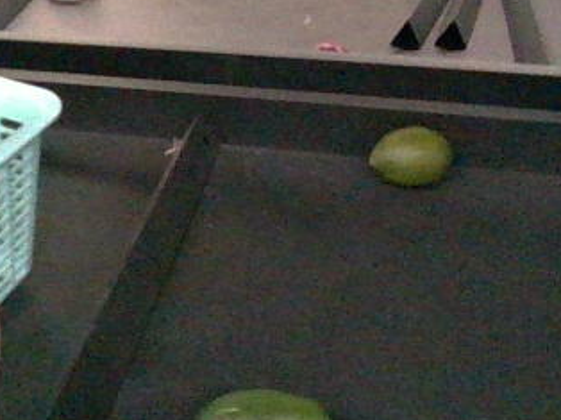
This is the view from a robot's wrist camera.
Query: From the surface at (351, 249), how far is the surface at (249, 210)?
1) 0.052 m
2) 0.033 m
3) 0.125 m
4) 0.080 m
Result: 3
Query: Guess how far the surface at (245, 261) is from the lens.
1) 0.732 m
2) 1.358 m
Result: 1
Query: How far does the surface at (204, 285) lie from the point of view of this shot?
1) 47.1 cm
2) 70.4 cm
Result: 2
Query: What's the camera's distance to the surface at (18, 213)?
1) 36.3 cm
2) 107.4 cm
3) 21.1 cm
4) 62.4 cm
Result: 4
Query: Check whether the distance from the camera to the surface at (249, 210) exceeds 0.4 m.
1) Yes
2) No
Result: 1
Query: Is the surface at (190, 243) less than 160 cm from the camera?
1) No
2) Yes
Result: 2
